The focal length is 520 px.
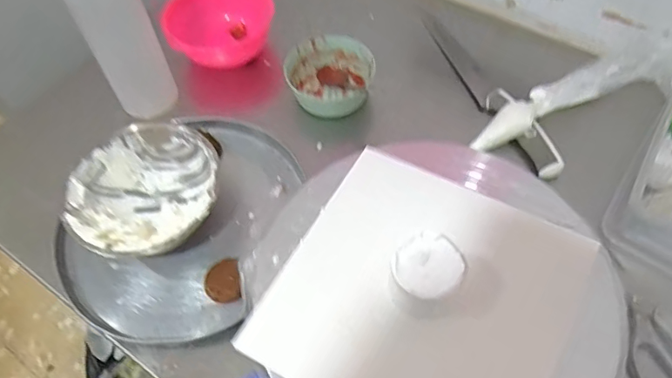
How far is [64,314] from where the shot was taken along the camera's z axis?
1328 millimetres

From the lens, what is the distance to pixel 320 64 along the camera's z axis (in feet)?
2.402

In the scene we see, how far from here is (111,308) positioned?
0.562 metres

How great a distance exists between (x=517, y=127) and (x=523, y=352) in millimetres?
337

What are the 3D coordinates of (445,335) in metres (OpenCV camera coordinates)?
(0.081, 0.109, 0.387)

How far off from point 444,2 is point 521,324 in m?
0.596

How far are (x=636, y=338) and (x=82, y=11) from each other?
673 mm

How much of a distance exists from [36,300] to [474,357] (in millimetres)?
1311

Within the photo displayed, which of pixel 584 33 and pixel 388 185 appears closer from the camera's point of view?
pixel 388 185

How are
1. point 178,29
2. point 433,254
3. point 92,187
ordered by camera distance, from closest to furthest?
point 433,254
point 92,187
point 178,29

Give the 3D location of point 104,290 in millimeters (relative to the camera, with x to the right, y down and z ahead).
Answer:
(-253, 111, 567)

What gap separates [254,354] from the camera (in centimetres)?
38.8

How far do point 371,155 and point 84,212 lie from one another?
323mm

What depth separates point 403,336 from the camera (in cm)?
39.2

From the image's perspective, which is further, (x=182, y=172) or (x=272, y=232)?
(x=182, y=172)

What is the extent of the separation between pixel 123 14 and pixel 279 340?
43.8cm

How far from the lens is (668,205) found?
22.00 inches

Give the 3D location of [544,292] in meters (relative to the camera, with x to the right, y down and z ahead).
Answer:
(0.159, 0.079, 0.397)

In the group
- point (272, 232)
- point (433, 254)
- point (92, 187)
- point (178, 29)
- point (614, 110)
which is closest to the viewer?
point (433, 254)

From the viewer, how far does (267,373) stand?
1.272ft

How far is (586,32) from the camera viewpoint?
0.714 meters

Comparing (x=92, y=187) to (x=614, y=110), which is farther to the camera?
(x=614, y=110)

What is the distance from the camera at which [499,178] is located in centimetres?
47.4
